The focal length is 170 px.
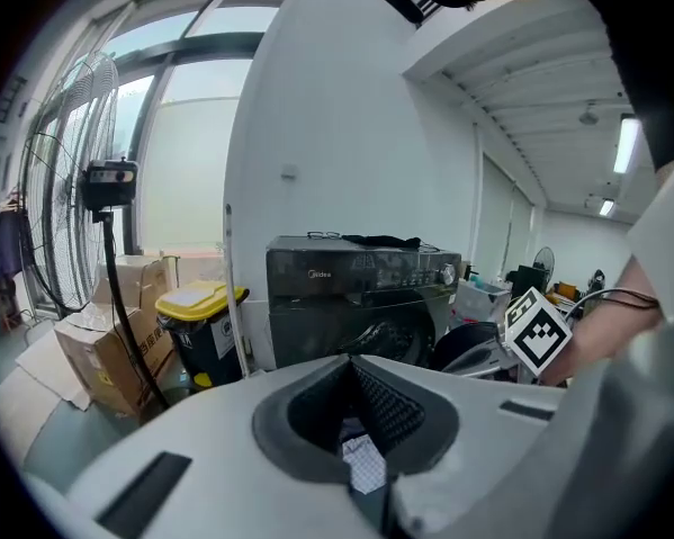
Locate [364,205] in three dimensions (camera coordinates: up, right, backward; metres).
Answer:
(0.436, 0.180, -1.100)

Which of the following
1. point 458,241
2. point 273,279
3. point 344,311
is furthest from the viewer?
point 458,241

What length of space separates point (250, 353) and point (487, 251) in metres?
3.225

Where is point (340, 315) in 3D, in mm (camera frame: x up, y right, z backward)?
(-103, 7, -371)

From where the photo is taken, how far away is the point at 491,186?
1790 mm

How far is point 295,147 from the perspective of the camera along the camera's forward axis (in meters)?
0.885

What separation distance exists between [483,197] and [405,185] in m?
1.612

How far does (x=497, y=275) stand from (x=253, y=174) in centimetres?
389.6

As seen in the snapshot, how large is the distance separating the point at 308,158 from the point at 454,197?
4.480 feet

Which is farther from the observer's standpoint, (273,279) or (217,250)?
(217,250)

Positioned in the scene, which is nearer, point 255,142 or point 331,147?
point 255,142

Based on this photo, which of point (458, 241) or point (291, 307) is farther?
point (458, 241)

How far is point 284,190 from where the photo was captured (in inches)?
36.65

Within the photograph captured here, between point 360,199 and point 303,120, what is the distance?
628mm

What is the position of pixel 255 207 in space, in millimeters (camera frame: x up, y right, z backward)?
(358, -468, -903)

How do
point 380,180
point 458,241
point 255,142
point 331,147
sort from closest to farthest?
1. point 255,142
2. point 331,147
3. point 380,180
4. point 458,241

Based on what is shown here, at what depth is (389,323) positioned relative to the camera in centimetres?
42.5

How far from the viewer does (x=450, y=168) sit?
1.275m

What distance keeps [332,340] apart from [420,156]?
58.87 inches

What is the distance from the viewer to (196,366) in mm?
696

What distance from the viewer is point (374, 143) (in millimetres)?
1012

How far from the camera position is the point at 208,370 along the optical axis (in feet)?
2.215

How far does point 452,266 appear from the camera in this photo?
450 mm
